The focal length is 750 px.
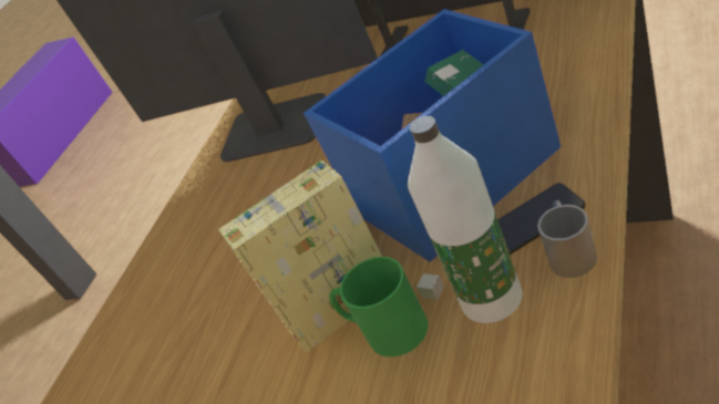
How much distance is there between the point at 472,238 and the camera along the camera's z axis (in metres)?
0.907

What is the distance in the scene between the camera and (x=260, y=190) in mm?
1446

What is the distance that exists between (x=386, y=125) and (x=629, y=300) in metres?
0.924

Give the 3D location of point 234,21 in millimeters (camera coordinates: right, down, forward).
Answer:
(-234, -338, 1432)

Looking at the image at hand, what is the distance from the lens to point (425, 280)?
3.521ft

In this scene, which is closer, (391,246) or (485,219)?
(485,219)

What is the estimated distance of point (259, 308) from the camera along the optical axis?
120.2 cm

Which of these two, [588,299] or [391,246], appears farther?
[391,246]

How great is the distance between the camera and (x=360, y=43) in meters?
1.428

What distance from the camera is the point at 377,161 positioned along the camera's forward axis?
1.030 m

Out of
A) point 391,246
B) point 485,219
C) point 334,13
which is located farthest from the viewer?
point 334,13

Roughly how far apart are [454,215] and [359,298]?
0.233 meters

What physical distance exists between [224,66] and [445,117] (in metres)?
0.588

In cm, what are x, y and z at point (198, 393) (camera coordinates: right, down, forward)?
(-23.5, 28.2, 111.5)

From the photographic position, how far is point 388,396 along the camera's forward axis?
3.217 feet

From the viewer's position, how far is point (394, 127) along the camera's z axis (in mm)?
1252

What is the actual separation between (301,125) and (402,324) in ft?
2.180
